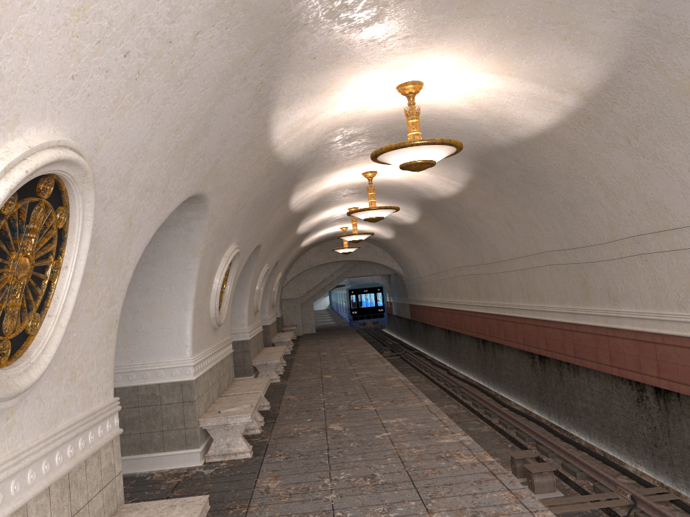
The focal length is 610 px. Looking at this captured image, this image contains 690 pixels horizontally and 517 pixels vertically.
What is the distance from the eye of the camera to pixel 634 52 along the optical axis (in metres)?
5.01

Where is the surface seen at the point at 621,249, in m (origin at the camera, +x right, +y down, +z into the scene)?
(3.56, -0.11, 7.81)

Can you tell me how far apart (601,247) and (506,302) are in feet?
16.1

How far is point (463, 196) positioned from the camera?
1168 centimetres

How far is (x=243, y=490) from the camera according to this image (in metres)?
5.88

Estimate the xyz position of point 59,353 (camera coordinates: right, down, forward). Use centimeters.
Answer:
(-158, 52, 335)

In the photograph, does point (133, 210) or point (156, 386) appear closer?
point (133, 210)

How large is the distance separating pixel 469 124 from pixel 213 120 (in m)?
4.38

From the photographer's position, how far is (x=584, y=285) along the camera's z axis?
9.19 metres

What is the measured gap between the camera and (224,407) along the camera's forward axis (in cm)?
765

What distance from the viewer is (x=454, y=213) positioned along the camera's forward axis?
13244 mm

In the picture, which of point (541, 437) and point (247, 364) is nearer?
point (541, 437)

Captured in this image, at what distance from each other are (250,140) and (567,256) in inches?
228

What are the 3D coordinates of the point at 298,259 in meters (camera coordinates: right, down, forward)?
(-1.98, 0.04, 25.58)

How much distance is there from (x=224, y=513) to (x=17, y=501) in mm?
2755

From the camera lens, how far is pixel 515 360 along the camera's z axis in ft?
43.1

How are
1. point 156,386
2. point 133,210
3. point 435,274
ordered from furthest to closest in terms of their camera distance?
point 435,274 → point 156,386 → point 133,210

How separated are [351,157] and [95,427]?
265 inches

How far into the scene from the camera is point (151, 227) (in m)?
4.61

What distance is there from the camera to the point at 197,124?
4334 mm

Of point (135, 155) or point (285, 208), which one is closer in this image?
point (135, 155)

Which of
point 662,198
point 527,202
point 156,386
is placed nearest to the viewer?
point 662,198

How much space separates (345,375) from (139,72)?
10725 millimetres
